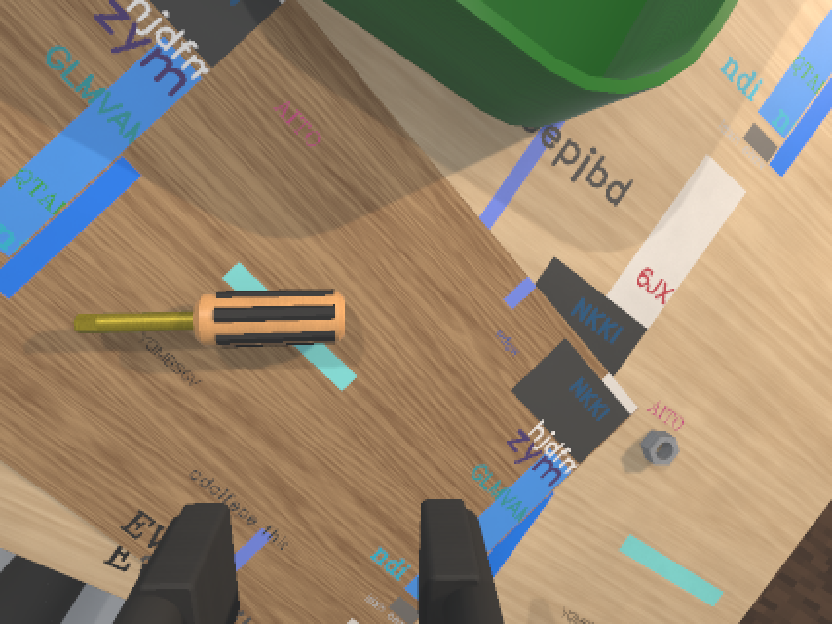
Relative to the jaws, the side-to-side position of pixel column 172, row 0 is 0.086 m to the left.
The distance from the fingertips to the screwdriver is 0.169 m.
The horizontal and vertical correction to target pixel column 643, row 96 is 0.159 m to the right and 0.097 m up.
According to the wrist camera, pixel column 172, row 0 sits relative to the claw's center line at 0.134 m up.
